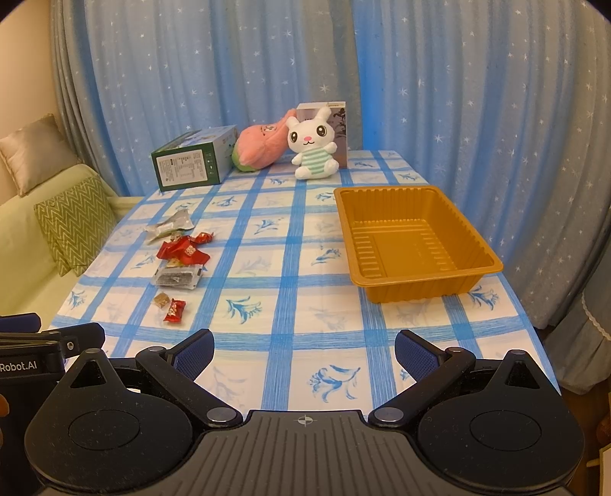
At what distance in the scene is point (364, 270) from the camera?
0.43m

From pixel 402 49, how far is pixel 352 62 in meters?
0.17

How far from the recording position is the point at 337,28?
2.174ft

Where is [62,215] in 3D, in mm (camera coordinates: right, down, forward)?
(-1096, -219, 945)

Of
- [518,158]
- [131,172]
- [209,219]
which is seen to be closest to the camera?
[209,219]

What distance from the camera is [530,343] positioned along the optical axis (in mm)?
287

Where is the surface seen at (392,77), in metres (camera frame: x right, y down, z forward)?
(0.291, -0.611, 0.764)

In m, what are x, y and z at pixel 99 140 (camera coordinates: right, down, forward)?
(-1.112, -0.672, 1.161)

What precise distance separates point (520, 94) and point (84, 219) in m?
1.85

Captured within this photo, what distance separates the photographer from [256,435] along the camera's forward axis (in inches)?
1.99

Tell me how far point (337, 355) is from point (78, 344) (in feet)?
0.89

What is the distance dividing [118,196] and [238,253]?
4.192 feet

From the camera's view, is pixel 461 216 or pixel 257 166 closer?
pixel 461 216

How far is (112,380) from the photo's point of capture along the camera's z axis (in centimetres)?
6.1

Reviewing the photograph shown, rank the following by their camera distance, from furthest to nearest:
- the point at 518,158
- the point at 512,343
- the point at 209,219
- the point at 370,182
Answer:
1. the point at 518,158
2. the point at 370,182
3. the point at 209,219
4. the point at 512,343

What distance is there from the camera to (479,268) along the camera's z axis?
1.057ft

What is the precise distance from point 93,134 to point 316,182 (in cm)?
134.4

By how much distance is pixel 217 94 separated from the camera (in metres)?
0.94

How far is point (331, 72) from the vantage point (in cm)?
75.2

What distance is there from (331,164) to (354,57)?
0.43 m

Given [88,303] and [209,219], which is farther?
[209,219]

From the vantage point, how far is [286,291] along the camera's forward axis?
41.7 centimetres
